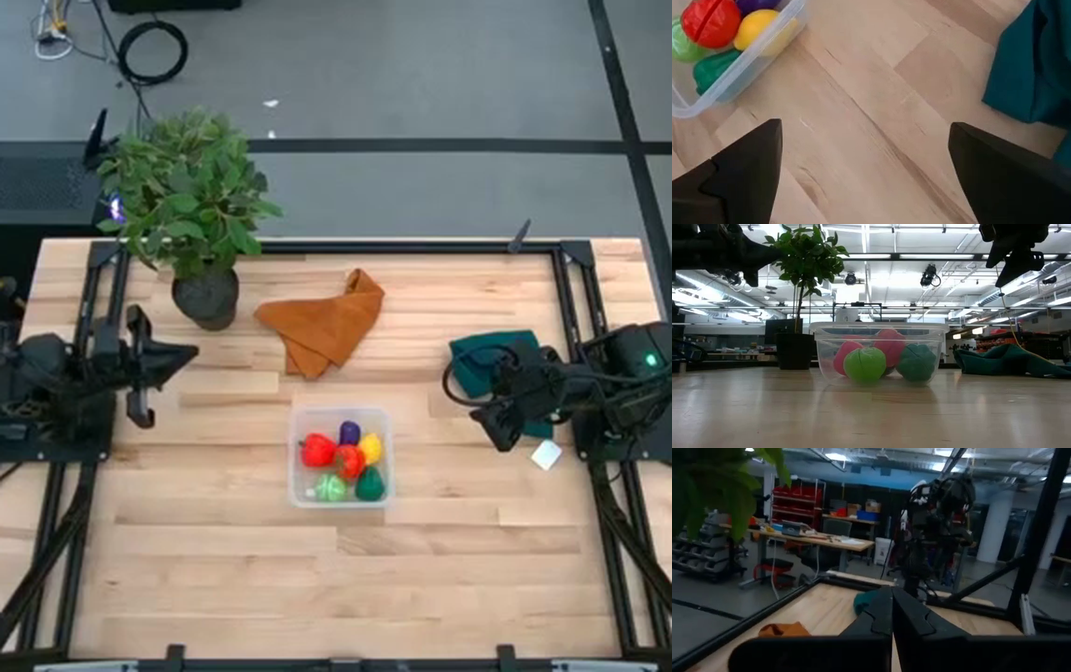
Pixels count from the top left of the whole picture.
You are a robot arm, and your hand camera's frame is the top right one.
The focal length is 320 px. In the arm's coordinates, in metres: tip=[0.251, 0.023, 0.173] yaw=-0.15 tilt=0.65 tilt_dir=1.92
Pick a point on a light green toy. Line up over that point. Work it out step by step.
Light green toy: pixel (679, 42)
Spot straight below the gripper: (917, 142)
Gap right in the image ≈ -0.217 m
Gap up in the image ≈ 0.097 m
Image right, in the arm's axes = (cos(yaw), sin(yaw)) = (cos(-0.15), sin(-0.15)) = (0.989, -0.149)
Image up, in the arm's axes = (-sin(yaw), cos(yaw)) = (0.149, 0.989)
Move = gap right × image right + gap up × image up = -0.217 × (0.989, -0.149) + 0.097 × (0.149, 0.989) = (-0.200, 0.128) m
Target = tip + move = (0.251, 0.023) + (-0.200, 0.128) = (0.051, 0.151) m
Distance to move = √((-0.200)² + 0.128²) = 0.237 m
Lined up before moving (within 0.02 m)? 0.237 ≥ 0.02, so no
